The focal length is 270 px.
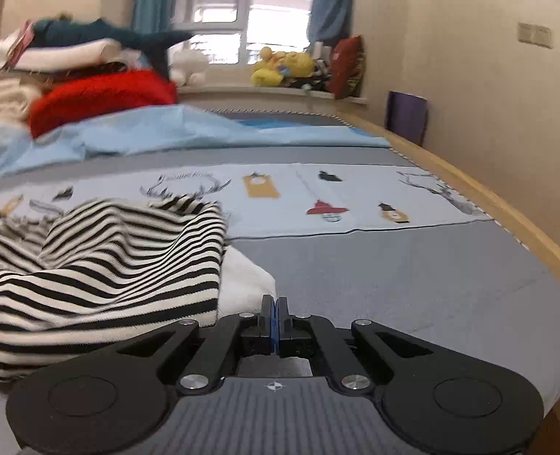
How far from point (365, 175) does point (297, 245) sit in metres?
0.383

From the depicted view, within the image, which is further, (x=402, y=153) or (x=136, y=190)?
(x=402, y=153)

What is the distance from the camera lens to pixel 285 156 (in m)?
0.758

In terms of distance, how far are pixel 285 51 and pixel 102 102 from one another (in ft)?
3.587

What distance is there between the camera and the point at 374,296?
0.315 metres

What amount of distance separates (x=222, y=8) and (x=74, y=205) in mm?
2207

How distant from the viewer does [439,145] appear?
118.0 cm

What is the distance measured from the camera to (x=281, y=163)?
0.698m

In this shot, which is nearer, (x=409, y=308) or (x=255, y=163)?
(x=409, y=308)

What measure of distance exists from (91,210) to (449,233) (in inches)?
23.73

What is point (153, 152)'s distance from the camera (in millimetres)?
739

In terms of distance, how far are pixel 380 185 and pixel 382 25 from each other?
126.4cm

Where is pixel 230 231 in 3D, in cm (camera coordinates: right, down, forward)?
(-7.4, 0.6, 41.1)

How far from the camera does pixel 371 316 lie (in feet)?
0.935

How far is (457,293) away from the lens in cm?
32.4

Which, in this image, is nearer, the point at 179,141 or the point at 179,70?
the point at 179,141

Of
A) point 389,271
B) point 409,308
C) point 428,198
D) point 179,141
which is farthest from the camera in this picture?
point 179,141

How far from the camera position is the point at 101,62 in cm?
73.1

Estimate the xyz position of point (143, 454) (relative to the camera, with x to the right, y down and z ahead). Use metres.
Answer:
(-0.024, 0.039, 0.031)

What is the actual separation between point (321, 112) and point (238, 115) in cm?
51.0

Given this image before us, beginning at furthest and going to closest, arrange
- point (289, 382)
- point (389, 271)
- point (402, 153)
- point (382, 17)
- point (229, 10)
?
1. point (229, 10)
2. point (382, 17)
3. point (402, 153)
4. point (389, 271)
5. point (289, 382)

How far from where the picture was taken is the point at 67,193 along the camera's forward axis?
1.656ft

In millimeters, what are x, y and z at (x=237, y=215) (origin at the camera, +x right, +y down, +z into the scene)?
(-70, -19, 451)
